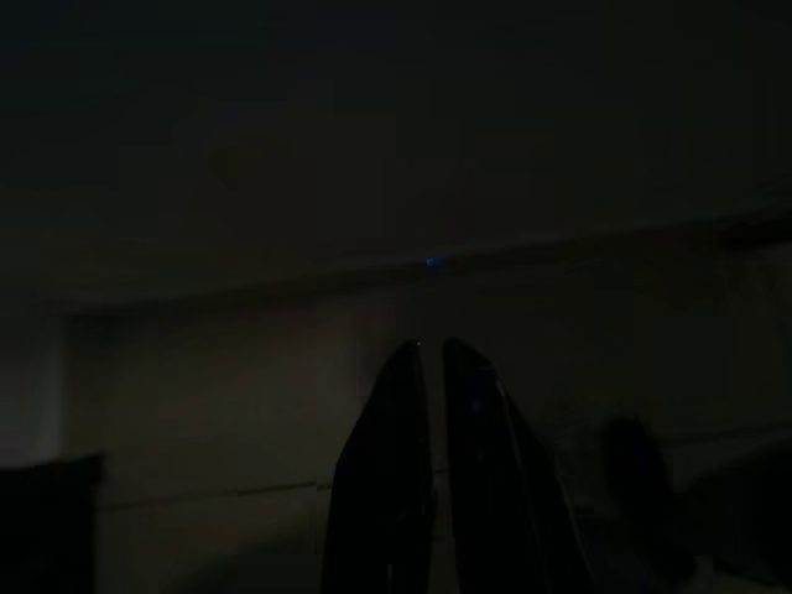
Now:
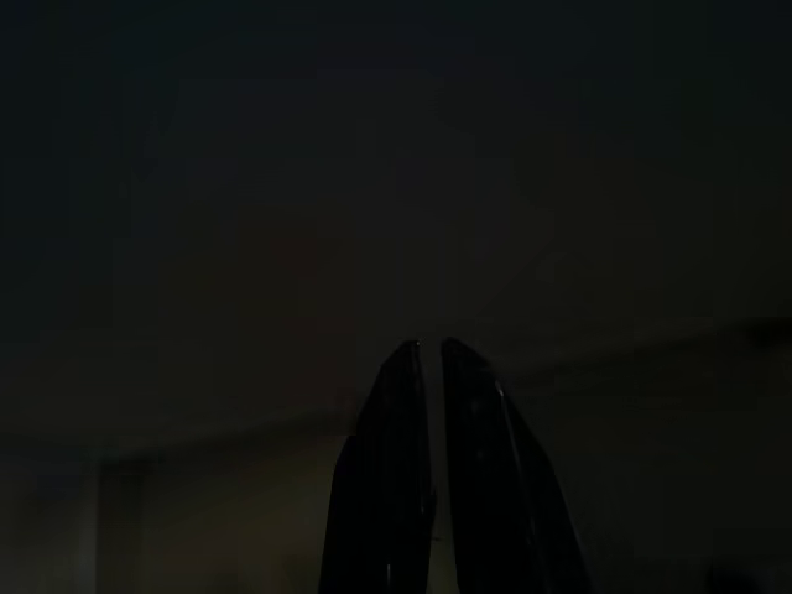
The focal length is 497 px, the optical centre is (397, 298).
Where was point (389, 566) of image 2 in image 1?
on the gripper
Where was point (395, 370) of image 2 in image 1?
on the gripper
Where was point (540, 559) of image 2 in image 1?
on the gripper
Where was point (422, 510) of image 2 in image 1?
on the gripper
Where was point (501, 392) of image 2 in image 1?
on the gripper
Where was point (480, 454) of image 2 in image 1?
on the gripper
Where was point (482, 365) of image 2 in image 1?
on the gripper
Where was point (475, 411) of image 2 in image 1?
on the gripper
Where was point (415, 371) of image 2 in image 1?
on the gripper
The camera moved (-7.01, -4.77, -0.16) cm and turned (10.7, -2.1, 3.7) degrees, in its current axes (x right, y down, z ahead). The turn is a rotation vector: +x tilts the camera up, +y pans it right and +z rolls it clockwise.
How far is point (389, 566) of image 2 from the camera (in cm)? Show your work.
In image 1: it moves with the camera, so can't triangulate
Depth by eye ~ 6.8 cm
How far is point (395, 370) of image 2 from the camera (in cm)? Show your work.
In image 1: it moves with the camera, so can't triangulate
Depth by eye ~ 9.5 cm
